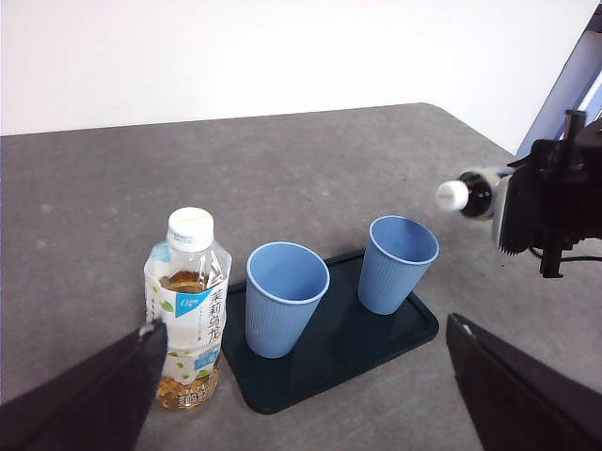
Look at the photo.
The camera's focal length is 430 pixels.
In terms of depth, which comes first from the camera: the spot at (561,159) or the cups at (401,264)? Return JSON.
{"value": "spot at (561,159)"}
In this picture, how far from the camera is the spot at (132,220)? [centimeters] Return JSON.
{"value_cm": 59.0}
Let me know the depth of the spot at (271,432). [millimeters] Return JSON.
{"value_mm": 407}
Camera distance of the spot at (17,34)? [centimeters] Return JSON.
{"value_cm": 59.6}
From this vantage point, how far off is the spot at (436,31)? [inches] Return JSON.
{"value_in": 40.6}
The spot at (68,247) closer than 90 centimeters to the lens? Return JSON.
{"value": true}
